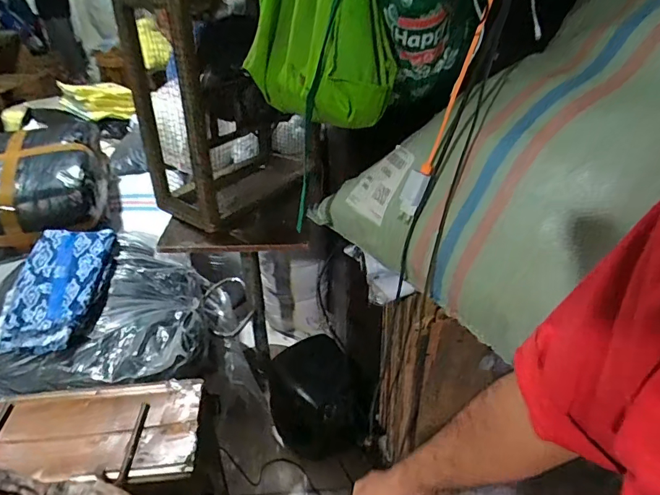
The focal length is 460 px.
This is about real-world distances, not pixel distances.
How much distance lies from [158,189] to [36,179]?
0.47 m

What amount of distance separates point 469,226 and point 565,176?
15.7cm

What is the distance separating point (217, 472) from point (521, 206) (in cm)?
103.7

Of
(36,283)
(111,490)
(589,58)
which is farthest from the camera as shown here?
(36,283)

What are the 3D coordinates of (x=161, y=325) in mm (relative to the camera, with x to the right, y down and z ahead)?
(-444, 205, 1169)

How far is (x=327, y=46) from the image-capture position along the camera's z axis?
711mm

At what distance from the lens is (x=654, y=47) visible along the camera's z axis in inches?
25.36

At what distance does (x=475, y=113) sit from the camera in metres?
0.73

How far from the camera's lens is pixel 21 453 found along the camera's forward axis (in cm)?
89.7

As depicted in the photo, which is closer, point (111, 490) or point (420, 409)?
point (111, 490)

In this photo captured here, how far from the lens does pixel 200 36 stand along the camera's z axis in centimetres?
114.2

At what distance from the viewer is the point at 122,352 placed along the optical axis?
1101 mm

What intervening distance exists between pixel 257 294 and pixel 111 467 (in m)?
0.74

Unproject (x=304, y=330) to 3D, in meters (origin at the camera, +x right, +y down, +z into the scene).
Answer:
(-0.112, 0.349, 1.923)

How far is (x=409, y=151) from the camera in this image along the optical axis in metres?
0.82

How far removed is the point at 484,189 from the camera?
693mm

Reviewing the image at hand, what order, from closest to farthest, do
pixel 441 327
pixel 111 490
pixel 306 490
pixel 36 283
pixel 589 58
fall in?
pixel 111 490
pixel 589 58
pixel 441 327
pixel 36 283
pixel 306 490

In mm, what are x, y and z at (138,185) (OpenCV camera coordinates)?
(-782, -251, 1816)

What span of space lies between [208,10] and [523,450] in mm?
1076

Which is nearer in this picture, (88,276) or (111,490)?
(111,490)

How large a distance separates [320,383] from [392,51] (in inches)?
38.85

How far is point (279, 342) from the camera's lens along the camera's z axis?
6.329 ft

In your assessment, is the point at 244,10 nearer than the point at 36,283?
Yes
